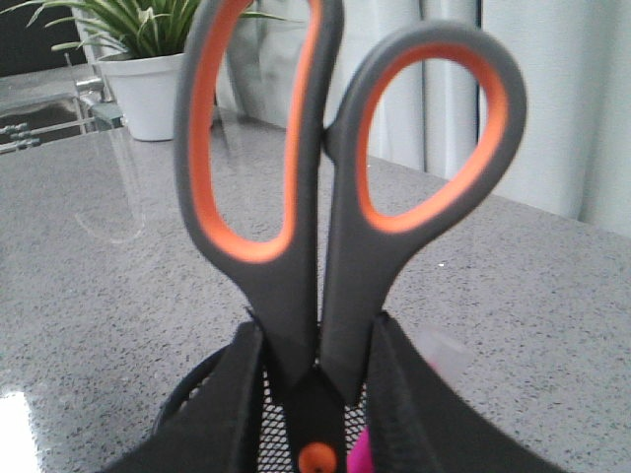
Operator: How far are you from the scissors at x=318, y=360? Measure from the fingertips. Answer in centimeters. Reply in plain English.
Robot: Roughly 0.1 cm.
